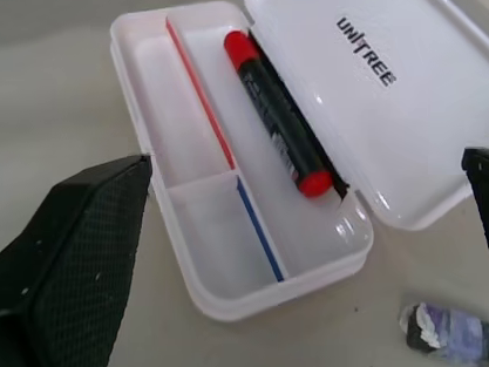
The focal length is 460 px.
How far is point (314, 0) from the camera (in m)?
0.258
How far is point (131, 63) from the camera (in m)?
0.283
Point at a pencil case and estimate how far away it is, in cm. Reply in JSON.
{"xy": [307, 256], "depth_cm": 20.9}
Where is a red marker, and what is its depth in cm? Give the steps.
Location: (276, 113)
Edge pixels: (263, 120), (290, 105)
Size in the image = sqrt((290 - 263)**2 + (120 - 105)**2) = 31 px
Actual size ~ 1.6 cm
Depth = focal length * actual size / size in the image = 460 * 1.6 / 31 = 23.7 cm
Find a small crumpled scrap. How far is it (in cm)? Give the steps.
Location: (454, 334)
Edge pixels: (445, 360), (463, 310)
Size in the image = sqrt((463 - 445)**2 + (360 - 310)**2) = 53 px
Actual size ~ 2.1 cm
Depth = focal length * actual size / size in the image = 460 * 2.1 / 53 = 18.2 cm
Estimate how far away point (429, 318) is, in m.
0.181
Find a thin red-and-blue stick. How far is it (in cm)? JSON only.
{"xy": [228, 155], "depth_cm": 23.7}
